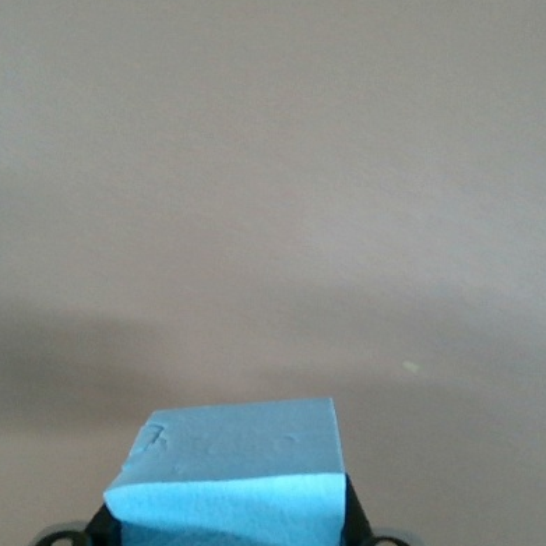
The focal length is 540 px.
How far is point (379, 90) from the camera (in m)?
0.314
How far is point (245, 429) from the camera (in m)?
0.151
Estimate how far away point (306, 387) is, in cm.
33.7
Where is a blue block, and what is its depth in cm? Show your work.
Position in the image: (226, 497)
Edge pixels: (123, 521), (342, 521)
Size in pixels = 342 - 123 = 219 px
Actual size ≈ 5.0 cm
Distance from the camera = focal length * actual size / size in pixels = 540 * 5.0 / 219 = 12.3 cm
